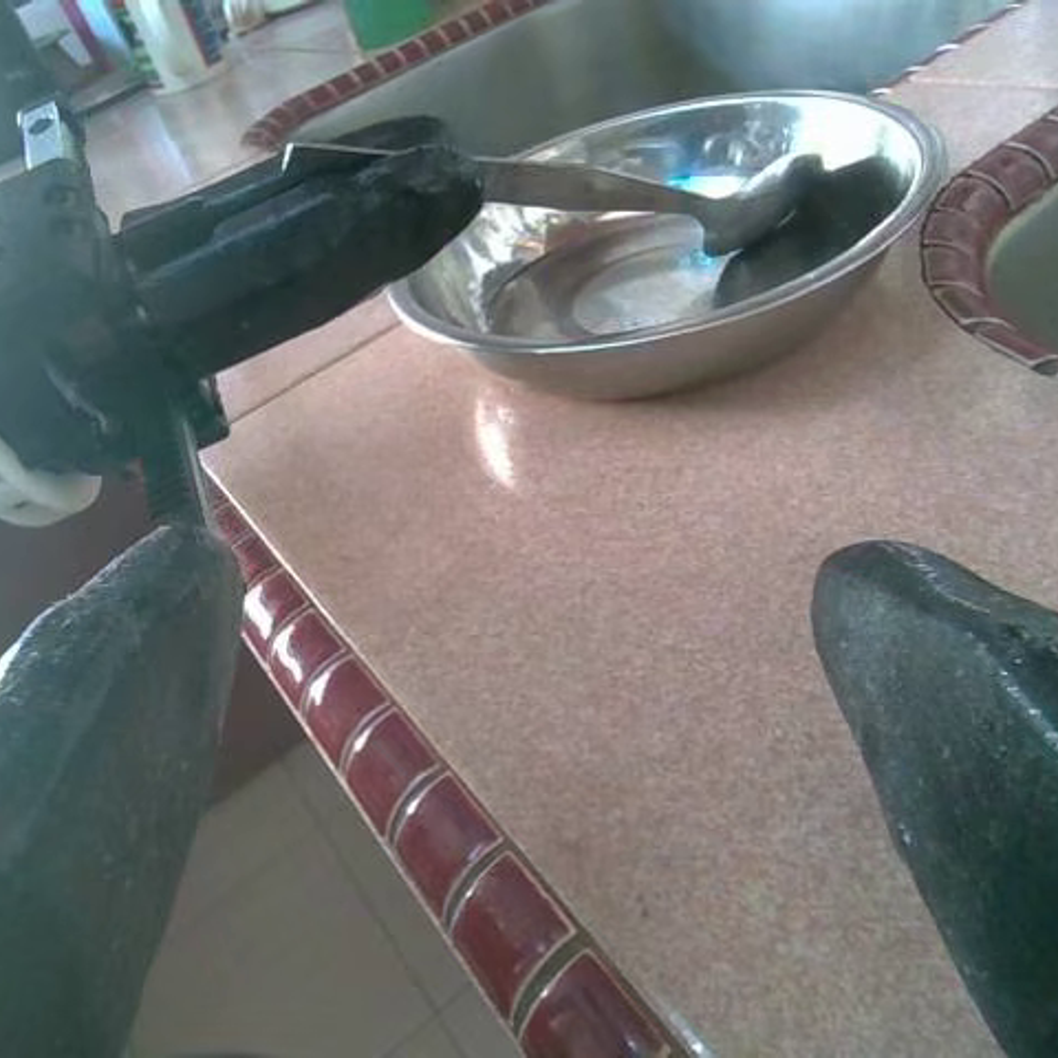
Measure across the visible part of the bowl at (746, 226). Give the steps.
True size ≈ 13.9 cm
Opposite edges: (404, 320), (944, 173)
Apparent size = √((944 - 404)² + (320 - 173)²) = 560 px
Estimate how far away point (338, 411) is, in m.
0.270
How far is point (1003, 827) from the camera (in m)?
0.069
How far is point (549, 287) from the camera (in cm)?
27.6
